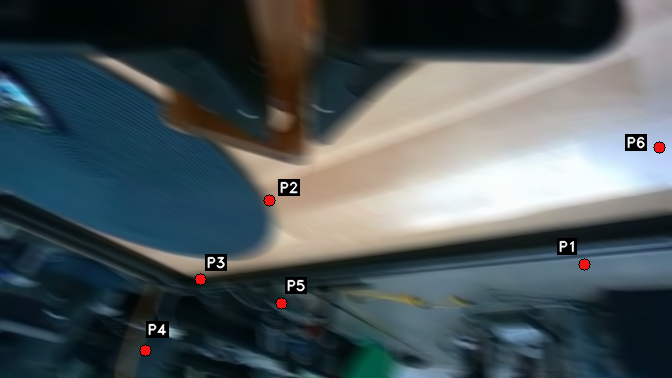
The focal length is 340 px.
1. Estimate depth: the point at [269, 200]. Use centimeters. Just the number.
33
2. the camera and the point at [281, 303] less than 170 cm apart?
no
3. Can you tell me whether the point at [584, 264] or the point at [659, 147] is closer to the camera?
point at [659, 147]
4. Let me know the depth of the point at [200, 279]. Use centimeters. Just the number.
62
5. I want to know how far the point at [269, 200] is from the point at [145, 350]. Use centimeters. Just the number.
288
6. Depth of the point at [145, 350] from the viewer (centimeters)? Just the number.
254
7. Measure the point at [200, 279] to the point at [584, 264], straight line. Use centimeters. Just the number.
225
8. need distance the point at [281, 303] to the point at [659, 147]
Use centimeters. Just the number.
379
